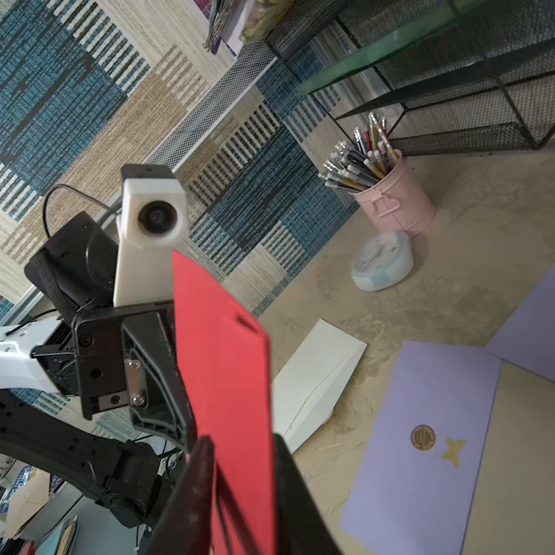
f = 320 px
Input: need to line up on the purple envelope at pixel (406, 509), how much each way
Output: 0.161 m to the right, 0.234 m down
Input: How far the fingers are from the round gold sticker at pixel (422, 434)?
Output: 0.326 m
Input: how far till the fingertips are even with the purple envelope at pixel (406, 509)
Output: 0.116 m
